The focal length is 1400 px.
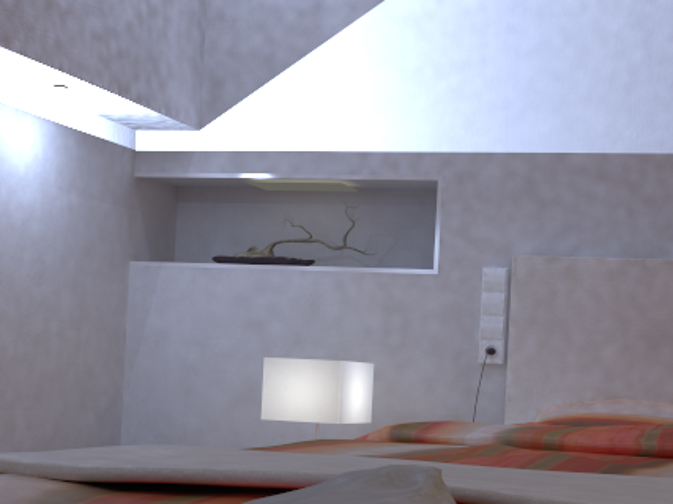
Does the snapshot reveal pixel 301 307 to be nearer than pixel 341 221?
Yes

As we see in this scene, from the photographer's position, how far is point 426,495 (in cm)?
114

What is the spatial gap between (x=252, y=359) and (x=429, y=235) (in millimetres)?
701

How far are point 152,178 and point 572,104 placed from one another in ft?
4.71

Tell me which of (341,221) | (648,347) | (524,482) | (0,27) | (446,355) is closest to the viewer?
(524,482)

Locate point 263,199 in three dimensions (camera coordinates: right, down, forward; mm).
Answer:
(-238, -173, 4772)

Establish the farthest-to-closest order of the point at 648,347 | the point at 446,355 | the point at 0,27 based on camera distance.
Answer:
the point at 446,355 → the point at 648,347 → the point at 0,27

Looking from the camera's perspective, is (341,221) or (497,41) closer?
(497,41)

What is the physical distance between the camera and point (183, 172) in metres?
4.55

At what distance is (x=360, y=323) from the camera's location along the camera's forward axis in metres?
4.29

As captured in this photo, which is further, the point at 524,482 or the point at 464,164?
the point at 464,164

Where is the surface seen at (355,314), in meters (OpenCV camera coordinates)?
(0.06, 0.19, 4.30)

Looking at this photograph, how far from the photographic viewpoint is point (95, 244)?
4389mm

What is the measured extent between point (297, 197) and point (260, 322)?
53 cm

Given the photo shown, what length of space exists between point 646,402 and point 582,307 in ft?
1.09

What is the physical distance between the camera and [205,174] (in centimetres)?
452

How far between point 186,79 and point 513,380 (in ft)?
4.56

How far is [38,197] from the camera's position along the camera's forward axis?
410 cm

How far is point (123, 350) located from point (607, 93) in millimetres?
1724

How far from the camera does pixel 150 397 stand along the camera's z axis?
14.8ft

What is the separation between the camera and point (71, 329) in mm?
4267

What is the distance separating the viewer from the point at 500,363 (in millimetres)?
4104

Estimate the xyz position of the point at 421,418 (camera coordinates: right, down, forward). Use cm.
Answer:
(25, 50, 419)
